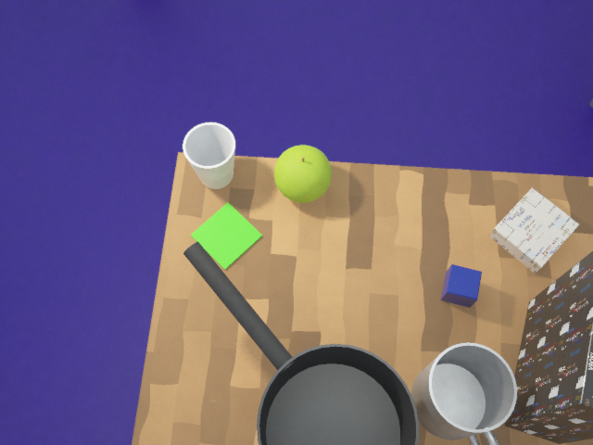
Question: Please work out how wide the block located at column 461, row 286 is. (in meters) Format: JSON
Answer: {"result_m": 0.042}

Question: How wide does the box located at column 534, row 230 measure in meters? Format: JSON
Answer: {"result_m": 0.074}

